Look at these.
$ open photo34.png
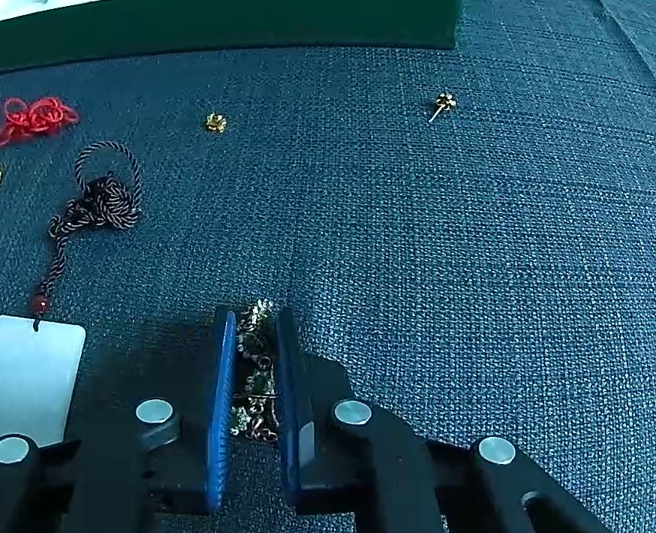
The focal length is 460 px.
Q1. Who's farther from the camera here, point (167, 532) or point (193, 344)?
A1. point (193, 344)

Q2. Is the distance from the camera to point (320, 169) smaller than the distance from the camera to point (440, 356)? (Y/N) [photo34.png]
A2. N

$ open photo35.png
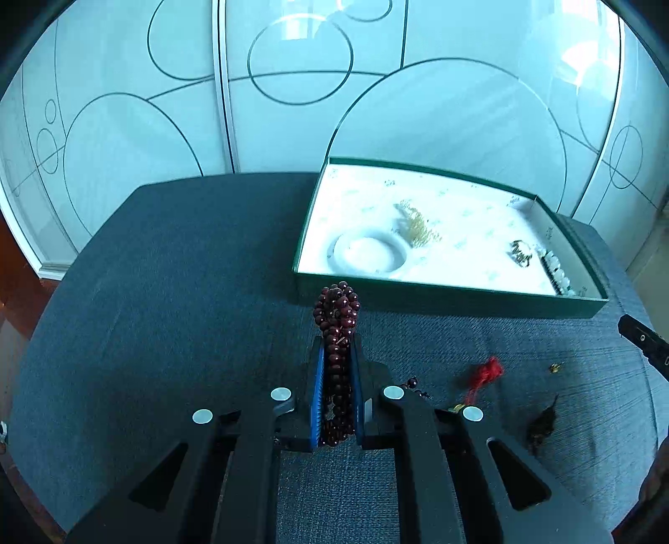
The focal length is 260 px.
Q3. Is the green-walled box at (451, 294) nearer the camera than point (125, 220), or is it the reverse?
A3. green-walled box at (451, 294)

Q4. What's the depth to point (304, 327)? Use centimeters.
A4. 18.2

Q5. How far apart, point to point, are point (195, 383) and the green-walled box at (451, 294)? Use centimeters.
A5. 19.1

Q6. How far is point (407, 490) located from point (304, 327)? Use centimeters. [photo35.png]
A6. 14.7

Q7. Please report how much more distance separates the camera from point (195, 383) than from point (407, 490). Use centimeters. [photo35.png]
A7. 10.6

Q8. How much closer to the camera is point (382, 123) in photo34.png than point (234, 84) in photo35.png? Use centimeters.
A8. 10.4

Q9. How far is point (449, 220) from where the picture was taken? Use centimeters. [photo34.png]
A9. 15.2

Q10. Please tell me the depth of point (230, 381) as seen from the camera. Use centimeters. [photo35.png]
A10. 15.0

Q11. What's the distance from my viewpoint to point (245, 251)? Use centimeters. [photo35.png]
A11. 23.4

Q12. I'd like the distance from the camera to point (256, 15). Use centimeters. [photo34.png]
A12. 18.2

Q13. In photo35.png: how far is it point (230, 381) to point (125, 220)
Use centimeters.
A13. 31.8

